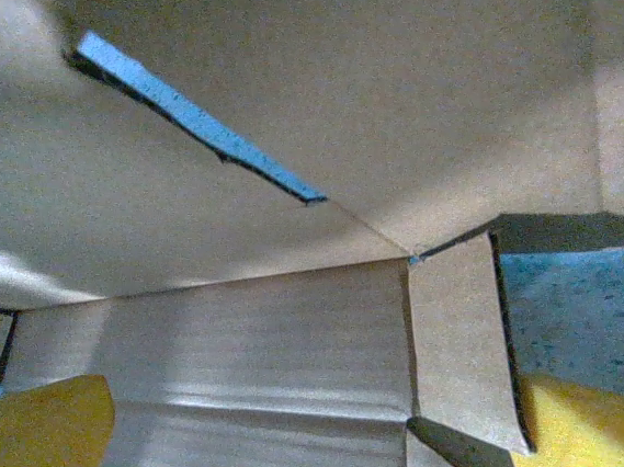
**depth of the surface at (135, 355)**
~8.1 in

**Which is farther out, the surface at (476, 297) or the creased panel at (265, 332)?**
the creased panel at (265, 332)

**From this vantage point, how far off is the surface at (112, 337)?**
~8.6 in

